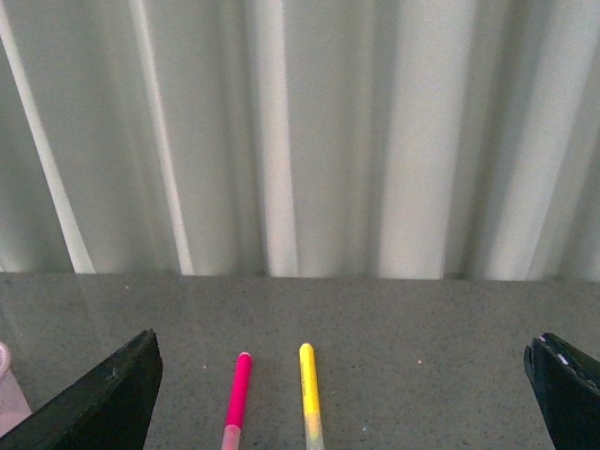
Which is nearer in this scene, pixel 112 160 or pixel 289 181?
pixel 289 181

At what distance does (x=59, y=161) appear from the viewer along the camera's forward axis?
0.575 meters

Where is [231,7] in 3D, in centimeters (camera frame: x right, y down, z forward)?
(-7.9, -25.3, 53.1)

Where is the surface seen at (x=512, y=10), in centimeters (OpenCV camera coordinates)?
(24.0, -24.1, 51.3)

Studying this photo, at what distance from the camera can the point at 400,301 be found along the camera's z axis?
0.593 metres

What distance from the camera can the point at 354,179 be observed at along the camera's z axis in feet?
2.050

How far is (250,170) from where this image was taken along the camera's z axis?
629 mm

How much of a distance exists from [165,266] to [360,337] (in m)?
0.355

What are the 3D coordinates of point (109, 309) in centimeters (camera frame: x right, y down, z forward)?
(-25.2, 11.2, 58.9)

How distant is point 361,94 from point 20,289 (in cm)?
54.6

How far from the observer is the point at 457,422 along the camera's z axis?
41.6 centimetres

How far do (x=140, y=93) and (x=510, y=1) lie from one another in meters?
0.454

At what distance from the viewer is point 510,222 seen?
1.978 ft

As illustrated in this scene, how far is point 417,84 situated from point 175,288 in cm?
41.4

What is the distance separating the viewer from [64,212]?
618mm

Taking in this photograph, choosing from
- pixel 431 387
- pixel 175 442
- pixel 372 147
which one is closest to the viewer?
pixel 175 442

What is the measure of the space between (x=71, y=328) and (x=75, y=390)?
550 millimetres

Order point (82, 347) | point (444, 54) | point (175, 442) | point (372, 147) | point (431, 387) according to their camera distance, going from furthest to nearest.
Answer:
1. point (372, 147)
2. point (82, 347)
3. point (444, 54)
4. point (431, 387)
5. point (175, 442)

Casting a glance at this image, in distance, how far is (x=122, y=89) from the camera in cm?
59.5

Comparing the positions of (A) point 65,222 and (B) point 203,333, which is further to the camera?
(A) point 65,222

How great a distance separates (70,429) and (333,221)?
57.2cm

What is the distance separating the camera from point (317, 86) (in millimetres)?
529

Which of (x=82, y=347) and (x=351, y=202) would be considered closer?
(x=82, y=347)
